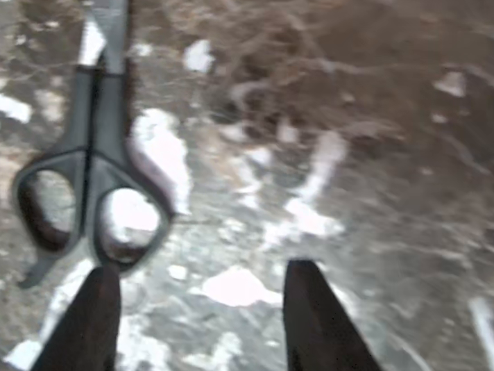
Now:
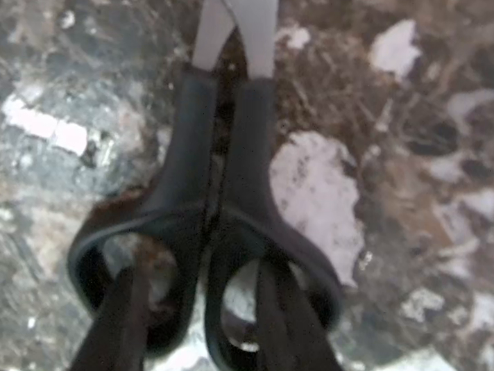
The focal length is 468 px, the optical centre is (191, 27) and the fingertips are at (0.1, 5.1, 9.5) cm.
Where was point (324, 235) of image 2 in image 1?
[166, 178]
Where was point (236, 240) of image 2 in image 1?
[102, 174]
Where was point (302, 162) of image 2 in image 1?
[151, 128]
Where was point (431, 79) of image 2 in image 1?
[220, 75]
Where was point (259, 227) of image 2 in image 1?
[113, 166]
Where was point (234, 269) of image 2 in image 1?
[103, 195]
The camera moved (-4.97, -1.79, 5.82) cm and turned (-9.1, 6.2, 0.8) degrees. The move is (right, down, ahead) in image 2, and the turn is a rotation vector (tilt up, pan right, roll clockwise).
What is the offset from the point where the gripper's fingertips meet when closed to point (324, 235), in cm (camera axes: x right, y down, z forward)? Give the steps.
Same point in image 1: (166, 178)
Lens distortion: small
Corrected for the turn = (166, 178) rotated by (9.1, -6.2, -0.8) degrees = (118, 101)
Disparity in x = 118 - 324 = -206 px
Pixels from centre = 118 - 191 = -73 px
Depth = (focal length * move right - pixels from centre * move ahead) / disparity = (468 * (-4.97) - (-73) * 5.82) / (-206) = (-2325.96 - (-424.86)) / (-206) = -1901.1 / (-206) = 9.2 cm
Right of the camera: about 2.6 cm
Down from the camera: about 3.8 cm
From the fingertips = (right, down, depth) - fingertips = (2.6, 3.8, 9.2) - (0.1, 5.1, 9.5) = (2.5, -1.3, -0.3) cm
If I closed now, would that point be between the fingertips? maybe
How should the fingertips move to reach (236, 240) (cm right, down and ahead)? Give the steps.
Same point in image 1: (102, 174)
Lens distortion: small
Corrected for the turn = (102, 174) rotated by (9.1, -6.2, -0.8) degrees = (54, 100)
Disparity in x = 54 - 236 = -182 px
Pixels from centre = 54 - 191 = -137 px
Depth = (focal length * move right - pixels from centre * move ahead) / disparity = (468 * (-4.97) - (-137) * 5.82) / (-182) = (-2325.96 - (-797.34)) / (-182) = -1528.62 / (-182) = 8.4 cm
Right of the camera: about 0.8 cm
Down from the camera: about 3.6 cm
From the fingertips = (right, down, depth) - fingertips = (0.8, 3.6, 8.4) - (0.1, 5.1, 9.5) = (0.7, -1.5, -1.1) cm
If I closed now, would that point be between the fingertips? no
